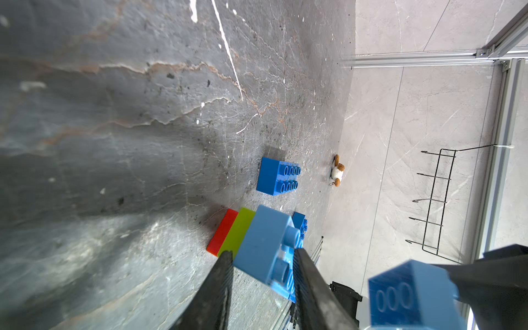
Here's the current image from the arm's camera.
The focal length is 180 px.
The approach-axis offset between the TCP and the small red plastic brick located at (x=230, y=212) is 4.8 cm.
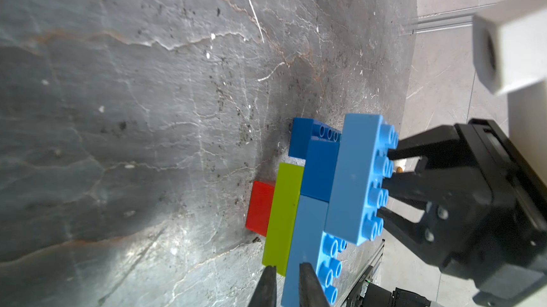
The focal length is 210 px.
The approach-axis offset between the TCP and the light-blue brick located at (x=359, y=195) is 2.6 cm.
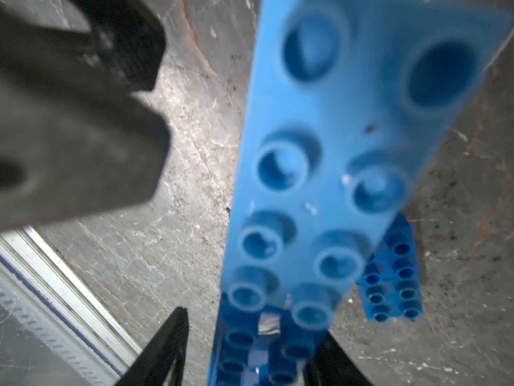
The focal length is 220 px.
The approach-axis offset between the TCP and the blue toy brick located at (x=388, y=283) is 2.7 cm.
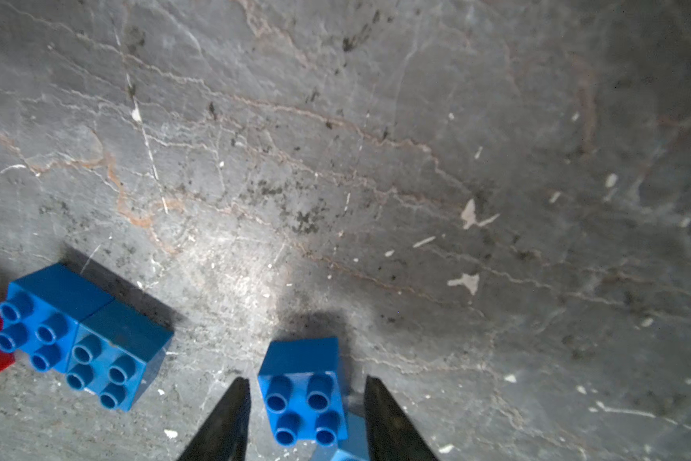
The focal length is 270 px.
The approach-axis offset between the TCP and the small blue square brick located at (x=122, y=343) is 1.8 cm.
